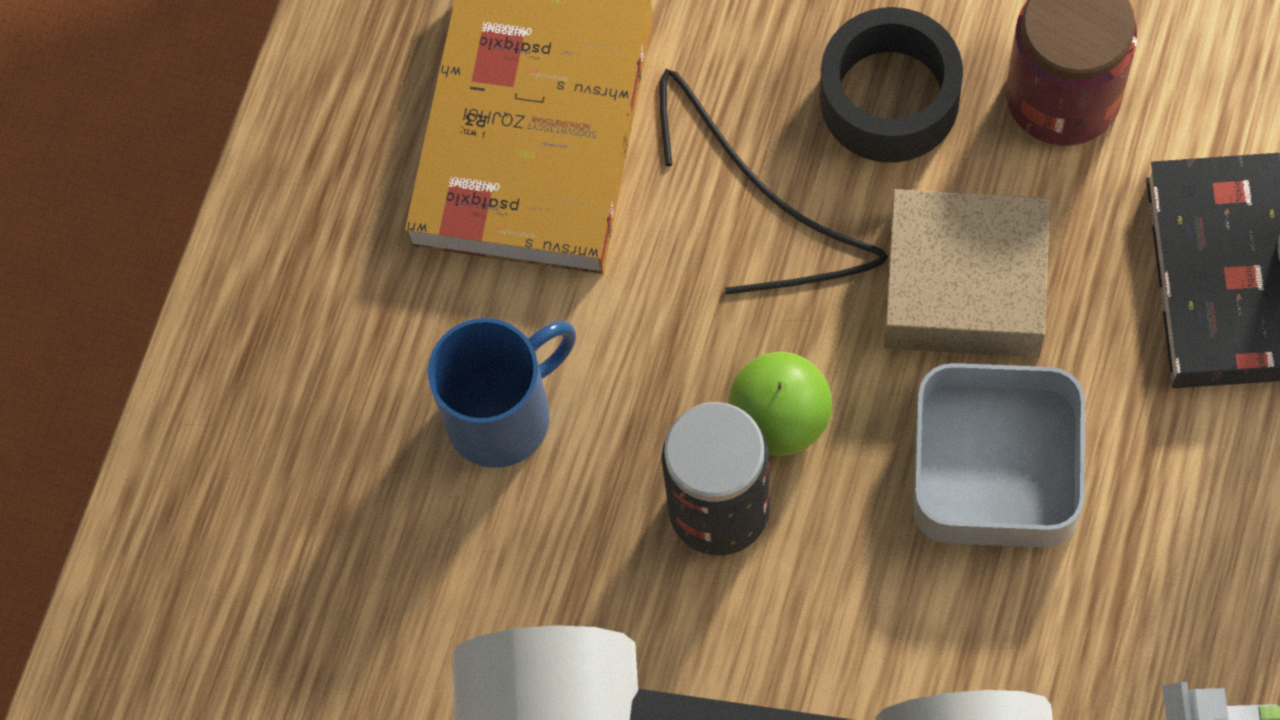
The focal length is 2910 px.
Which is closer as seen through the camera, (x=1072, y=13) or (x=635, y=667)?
(x=635, y=667)

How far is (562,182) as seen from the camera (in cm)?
209.8

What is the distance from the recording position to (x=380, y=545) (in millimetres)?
2046

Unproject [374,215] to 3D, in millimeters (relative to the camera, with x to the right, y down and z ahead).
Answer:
(-195, -106, 2131)

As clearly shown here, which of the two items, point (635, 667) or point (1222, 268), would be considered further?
point (1222, 268)

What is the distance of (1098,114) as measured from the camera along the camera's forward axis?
6.809 feet

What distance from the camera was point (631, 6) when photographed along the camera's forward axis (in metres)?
2.143

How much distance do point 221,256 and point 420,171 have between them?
0.526 ft

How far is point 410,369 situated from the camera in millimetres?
2089

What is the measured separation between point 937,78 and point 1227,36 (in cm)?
21.7

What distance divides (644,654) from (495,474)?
6.66 inches

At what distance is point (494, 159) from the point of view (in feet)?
6.912

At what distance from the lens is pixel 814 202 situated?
2117mm

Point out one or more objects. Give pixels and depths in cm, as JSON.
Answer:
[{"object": "jar", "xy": [716, 478], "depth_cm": 190.4}, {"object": "box", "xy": [967, 273], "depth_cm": 204.1}]

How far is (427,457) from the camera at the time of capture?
206.6 centimetres

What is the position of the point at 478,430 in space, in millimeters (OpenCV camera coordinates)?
(-110, 48, 1983)

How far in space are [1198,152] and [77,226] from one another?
1.428 metres
